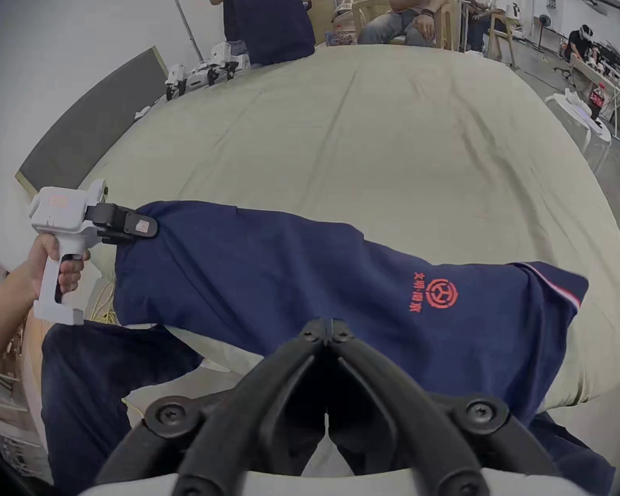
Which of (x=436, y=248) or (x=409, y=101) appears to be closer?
(x=436, y=248)

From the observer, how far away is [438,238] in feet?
0.768

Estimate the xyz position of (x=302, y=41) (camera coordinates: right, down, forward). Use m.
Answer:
(-0.046, -0.837, 0.658)

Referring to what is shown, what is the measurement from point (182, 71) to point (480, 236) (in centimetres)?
151.4

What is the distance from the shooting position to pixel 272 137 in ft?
1.325

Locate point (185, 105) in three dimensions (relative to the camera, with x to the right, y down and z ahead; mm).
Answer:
(-566, -609, 760)

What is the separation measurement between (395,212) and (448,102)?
1.123 feet

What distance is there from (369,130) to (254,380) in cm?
39.8

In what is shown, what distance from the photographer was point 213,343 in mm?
205

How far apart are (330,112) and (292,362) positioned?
458 mm

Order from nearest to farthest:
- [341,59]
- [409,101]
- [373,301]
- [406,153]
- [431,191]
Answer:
[373,301] < [431,191] < [406,153] < [409,101] < [341,59]

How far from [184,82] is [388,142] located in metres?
1.260

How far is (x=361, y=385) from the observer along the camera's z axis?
0.219 feet

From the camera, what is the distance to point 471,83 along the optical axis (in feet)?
1.290

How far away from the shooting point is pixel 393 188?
0.281 meters

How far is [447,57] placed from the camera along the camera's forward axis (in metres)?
0.516

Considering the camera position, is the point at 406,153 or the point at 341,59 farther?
the point at 341,59

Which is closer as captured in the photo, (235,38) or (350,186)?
(350,186)

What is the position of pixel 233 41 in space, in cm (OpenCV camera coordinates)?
(-50.6, -126.0, 94.6)

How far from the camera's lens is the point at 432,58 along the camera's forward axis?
1.690ft

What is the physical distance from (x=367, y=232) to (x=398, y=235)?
0.037 m

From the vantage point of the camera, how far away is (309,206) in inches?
11.73

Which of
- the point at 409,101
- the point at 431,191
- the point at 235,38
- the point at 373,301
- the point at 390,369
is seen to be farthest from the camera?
the point at 235,38
